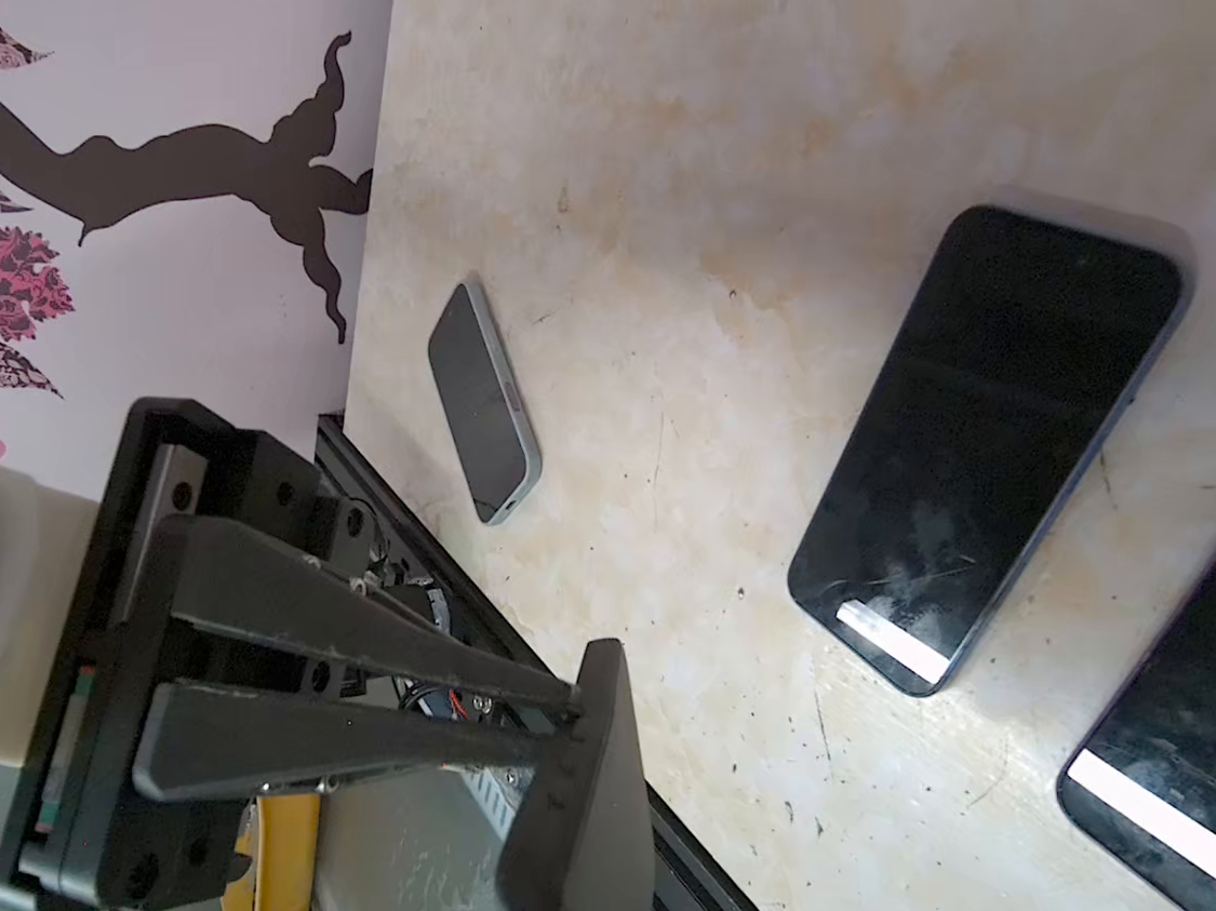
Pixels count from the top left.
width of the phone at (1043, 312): 0.07m
